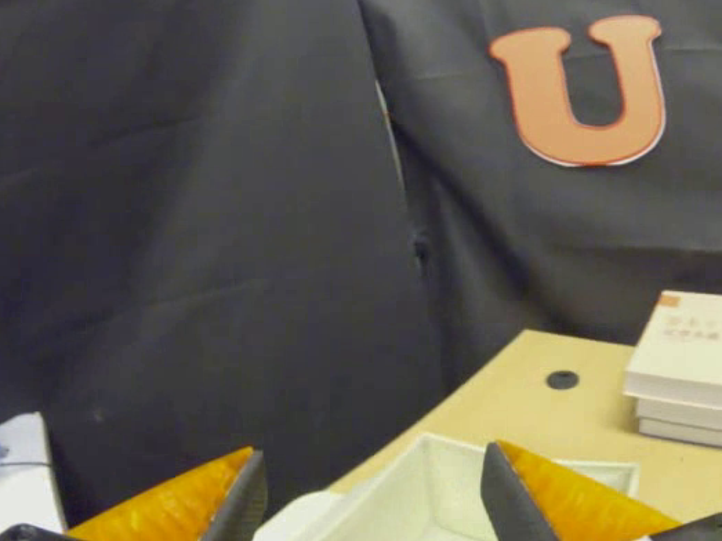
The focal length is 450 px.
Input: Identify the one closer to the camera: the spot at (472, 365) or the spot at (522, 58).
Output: spot at (522, 58)
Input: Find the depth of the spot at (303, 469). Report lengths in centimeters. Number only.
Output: 95.6
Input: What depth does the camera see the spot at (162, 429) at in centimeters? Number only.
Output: 81.1
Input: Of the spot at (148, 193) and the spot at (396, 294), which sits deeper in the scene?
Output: spot at (396, 294)
